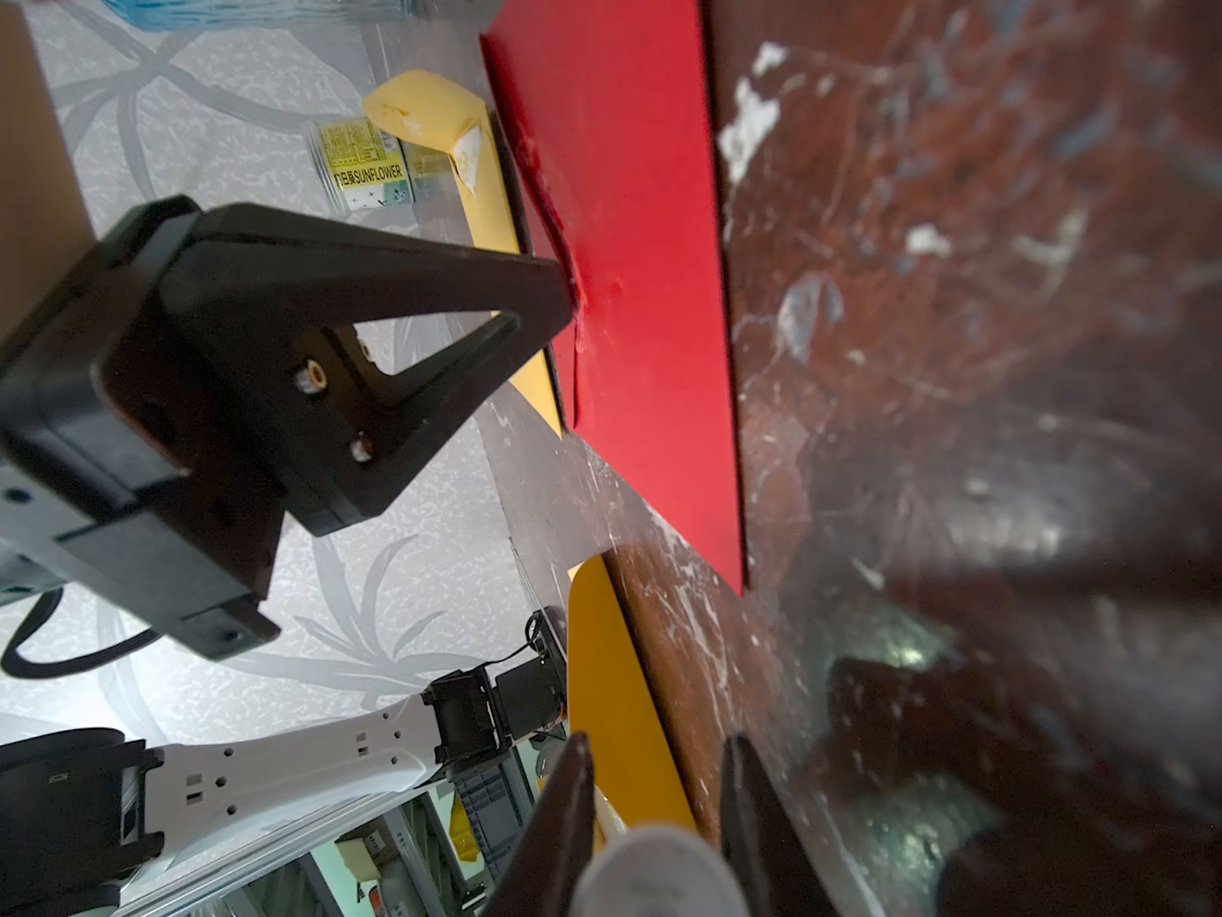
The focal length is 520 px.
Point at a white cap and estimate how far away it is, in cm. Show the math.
Location: (658, 873)
Opposite edges: (584, 871), (731, 871)
Apparent size = 731 − 584 = 147 px
Actual size ≈ 1.8 cm
Depth = focal length × actual size / apparent size = 520 × 1.8 / 147 = 6.4 cm
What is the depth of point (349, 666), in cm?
76.2
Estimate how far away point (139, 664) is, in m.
0.665
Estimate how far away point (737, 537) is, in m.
0.096
